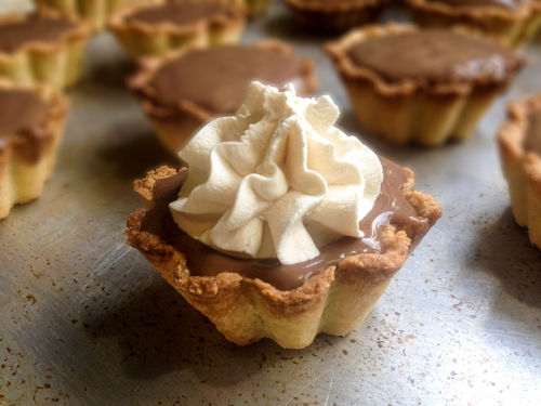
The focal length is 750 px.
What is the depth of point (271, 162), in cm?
16.4
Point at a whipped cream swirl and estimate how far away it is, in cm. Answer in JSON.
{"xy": [276, 178], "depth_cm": 16.4}
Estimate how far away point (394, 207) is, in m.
0.17
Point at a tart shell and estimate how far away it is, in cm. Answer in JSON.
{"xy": [271, 303], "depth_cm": 16.0}
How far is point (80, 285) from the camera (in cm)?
19.4
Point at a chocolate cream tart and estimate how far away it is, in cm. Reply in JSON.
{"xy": [275, 279], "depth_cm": 16.1}
